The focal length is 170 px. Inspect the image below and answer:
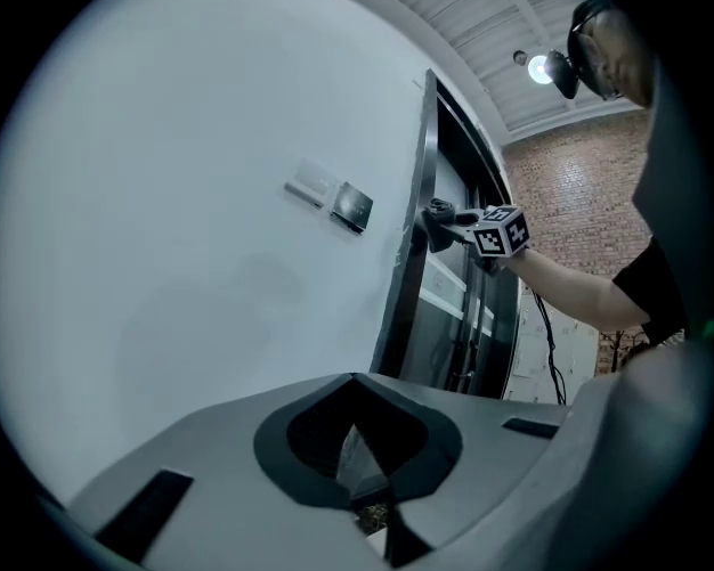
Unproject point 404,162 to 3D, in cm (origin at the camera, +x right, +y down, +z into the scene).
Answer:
(15.3, -39.2, 46.6)

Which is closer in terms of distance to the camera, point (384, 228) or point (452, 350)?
point (384, 228)

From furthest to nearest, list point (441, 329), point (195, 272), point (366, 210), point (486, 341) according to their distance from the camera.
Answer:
point (486, 341) > point (441, 329) > point (366, 210) > point (195, 272)

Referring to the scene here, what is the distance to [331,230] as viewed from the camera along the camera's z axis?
335 mm

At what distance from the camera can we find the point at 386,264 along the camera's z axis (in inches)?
15.86

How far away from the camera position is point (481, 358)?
1.204 meters

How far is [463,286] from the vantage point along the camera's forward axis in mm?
1000

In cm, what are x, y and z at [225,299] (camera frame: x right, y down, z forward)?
(-20.4, 2.3, 22.8)

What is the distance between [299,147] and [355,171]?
0.142m

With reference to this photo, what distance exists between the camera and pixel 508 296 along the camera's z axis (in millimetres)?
1437

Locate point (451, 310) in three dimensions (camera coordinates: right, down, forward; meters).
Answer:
(0.532, 0.144, 0.903)

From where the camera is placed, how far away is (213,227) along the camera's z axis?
21.7 cm

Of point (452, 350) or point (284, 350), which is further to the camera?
point (452, 350)

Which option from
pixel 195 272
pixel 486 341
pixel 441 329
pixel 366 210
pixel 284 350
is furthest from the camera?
pixel 486 341

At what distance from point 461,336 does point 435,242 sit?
82.9 cm

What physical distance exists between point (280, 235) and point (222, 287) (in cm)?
12.9

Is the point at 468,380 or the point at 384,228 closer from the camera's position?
the point at 384,228

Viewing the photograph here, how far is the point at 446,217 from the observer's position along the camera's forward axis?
354 mm

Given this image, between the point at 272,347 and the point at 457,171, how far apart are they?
1501 millimetres

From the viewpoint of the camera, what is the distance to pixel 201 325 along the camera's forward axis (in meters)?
0.205

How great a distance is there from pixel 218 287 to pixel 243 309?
0.052m

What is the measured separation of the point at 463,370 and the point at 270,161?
4.252 feet

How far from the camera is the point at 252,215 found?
0.826ft
